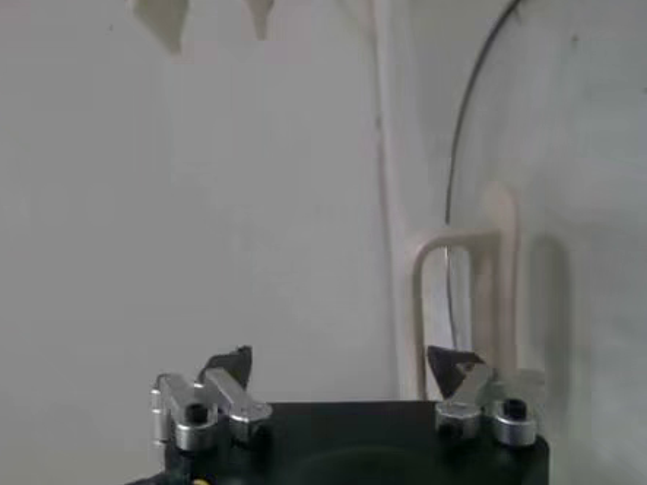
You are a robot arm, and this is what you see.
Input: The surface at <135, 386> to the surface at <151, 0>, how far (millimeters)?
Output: ~490 mm.
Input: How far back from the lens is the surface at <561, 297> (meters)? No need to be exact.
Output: ~0.22 m.
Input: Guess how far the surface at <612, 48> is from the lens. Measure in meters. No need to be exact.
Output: ~0.17 m.
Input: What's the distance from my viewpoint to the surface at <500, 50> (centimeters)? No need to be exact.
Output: ~26 cm.
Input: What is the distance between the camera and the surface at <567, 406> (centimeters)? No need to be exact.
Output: ~22 cm.
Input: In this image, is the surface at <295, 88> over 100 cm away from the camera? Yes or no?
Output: No.
